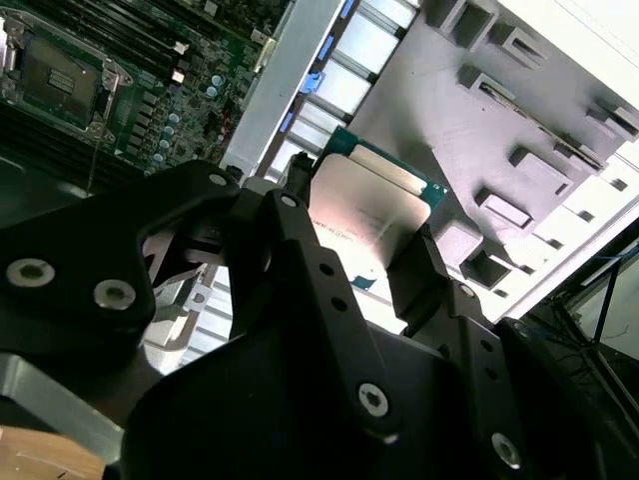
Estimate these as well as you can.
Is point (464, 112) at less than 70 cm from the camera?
yes
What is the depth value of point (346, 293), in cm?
8.7 cm
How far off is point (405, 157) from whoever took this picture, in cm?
35.6 cm
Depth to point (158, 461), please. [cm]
5.1 cm
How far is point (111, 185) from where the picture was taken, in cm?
36.0 cm
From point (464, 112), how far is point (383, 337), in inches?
11.7 in
